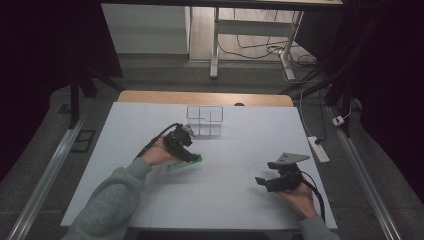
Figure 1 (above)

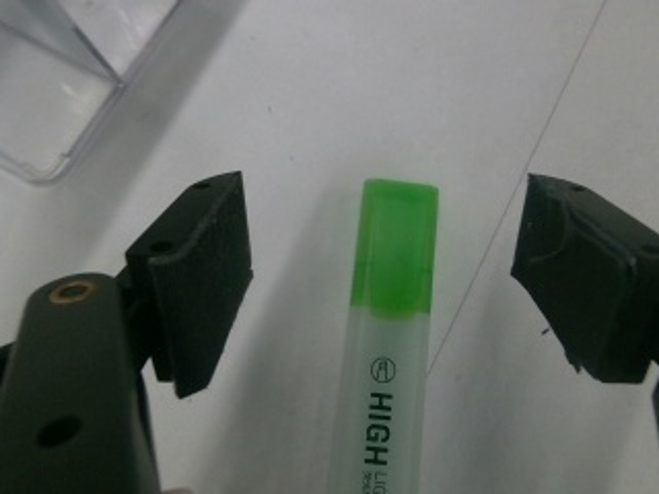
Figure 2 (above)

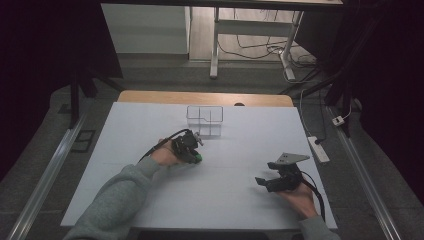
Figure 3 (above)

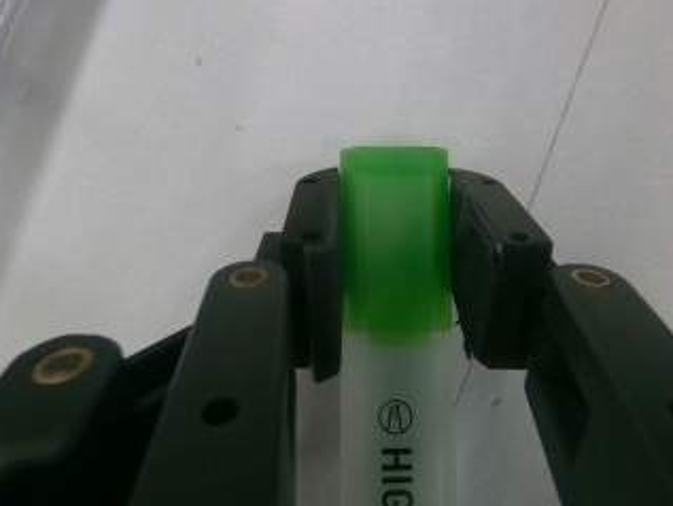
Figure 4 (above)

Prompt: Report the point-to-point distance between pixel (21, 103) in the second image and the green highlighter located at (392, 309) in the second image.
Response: 14.4 centimeters

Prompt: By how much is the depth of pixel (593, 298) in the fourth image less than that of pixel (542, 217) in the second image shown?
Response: 2.7 centimeters

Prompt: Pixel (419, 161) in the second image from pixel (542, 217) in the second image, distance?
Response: 6.1 centimeters

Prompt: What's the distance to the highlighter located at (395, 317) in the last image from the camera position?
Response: 8.8 centimeters

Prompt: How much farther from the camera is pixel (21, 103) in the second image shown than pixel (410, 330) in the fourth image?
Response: 7.1 centimeters

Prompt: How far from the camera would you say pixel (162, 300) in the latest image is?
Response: 11.2 centimeters

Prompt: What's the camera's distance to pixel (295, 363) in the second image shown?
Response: 13.9 centimeters

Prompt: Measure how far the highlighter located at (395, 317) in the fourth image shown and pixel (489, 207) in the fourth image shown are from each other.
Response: 2.7 centimeters

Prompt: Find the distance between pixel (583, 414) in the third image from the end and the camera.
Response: 13.2 centimeters

